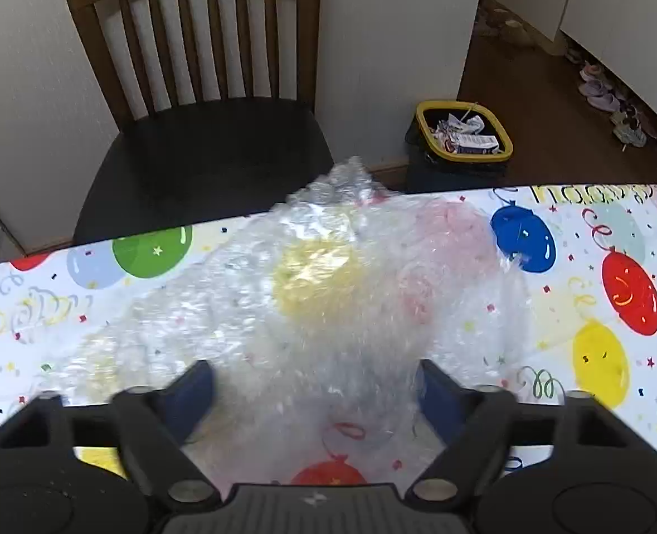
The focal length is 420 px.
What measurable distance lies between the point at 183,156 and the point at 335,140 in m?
0.445

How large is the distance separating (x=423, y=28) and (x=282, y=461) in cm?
91.5

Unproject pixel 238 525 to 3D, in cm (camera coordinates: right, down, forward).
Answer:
(-1.2, 3.5, 4.8)

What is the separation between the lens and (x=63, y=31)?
56.1cm

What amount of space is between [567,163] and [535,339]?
147.4 centimetres

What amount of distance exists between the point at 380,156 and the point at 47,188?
2.836ft

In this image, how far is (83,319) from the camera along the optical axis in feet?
0.536

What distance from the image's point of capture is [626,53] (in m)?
1.344

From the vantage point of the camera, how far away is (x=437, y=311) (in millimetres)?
167

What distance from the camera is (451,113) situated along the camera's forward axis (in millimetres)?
993

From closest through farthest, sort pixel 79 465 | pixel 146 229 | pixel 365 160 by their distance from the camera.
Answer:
pixel 79 465 → pixel 146 229 → pixel 365 160

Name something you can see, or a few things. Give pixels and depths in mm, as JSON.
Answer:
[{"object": "wooden chair", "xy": [201, 81], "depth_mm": 741}, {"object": "yellow-rimmed bin", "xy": [463, 131], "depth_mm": 944}, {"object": "balloon-print tablecloth", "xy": [624, 343], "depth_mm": 165}]

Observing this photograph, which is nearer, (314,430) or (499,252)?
(314,430)

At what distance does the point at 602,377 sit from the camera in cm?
15.6

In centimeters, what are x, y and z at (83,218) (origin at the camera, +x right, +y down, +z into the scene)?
(-39.5, -7.9, 58.7)

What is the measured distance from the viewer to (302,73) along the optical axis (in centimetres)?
72.0

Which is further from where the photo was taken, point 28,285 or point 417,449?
point 28,285

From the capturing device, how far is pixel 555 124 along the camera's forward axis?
1.465 meters
